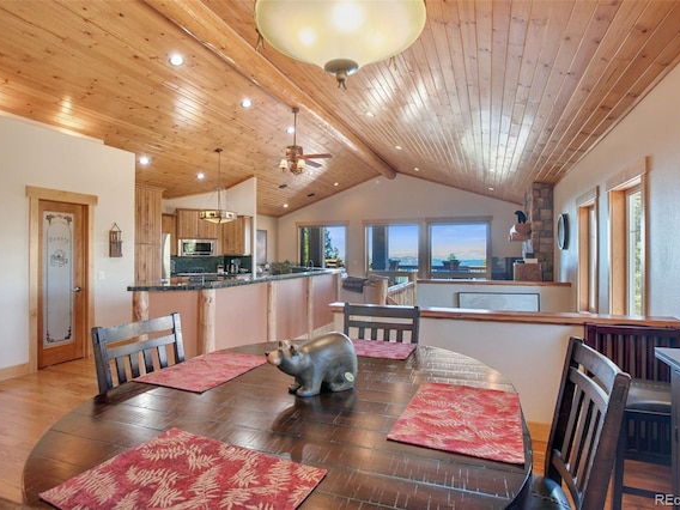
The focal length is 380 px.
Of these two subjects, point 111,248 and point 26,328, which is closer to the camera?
point 26,328

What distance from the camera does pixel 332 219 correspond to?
1085 centimetres

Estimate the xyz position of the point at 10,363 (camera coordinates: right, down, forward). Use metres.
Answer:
(-3.51, 1.15, 4.19)

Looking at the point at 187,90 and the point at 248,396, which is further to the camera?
the point at 187,90

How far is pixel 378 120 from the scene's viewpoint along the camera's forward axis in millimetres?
5234

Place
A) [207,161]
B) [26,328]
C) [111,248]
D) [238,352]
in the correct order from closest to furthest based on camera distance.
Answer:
[238,352] → [26,328] → [111,248] → [207,161]

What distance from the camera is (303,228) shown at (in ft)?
36.9

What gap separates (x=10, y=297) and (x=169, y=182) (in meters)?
3.58

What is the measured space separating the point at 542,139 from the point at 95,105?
16.6 ft

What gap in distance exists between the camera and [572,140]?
3.88 metres

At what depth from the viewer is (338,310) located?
299 centimetres

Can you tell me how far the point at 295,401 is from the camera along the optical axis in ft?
4.41

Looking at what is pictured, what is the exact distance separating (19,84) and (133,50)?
1.24 meters

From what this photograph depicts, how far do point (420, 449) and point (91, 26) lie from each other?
4251mm

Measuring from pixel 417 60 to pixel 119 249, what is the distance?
14.6ft

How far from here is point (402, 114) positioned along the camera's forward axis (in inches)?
178

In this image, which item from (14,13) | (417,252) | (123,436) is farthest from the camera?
(417,252)

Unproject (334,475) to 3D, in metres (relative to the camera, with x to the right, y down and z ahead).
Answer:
(-0.01, 0.51, 0.89)

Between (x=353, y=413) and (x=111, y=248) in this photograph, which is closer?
(x=353, y=413)

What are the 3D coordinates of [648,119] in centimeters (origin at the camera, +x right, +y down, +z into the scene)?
(220, -97, 269)

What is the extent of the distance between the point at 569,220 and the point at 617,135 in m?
2.03

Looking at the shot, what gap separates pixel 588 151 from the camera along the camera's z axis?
4.15 metres

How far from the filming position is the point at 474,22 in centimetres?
228
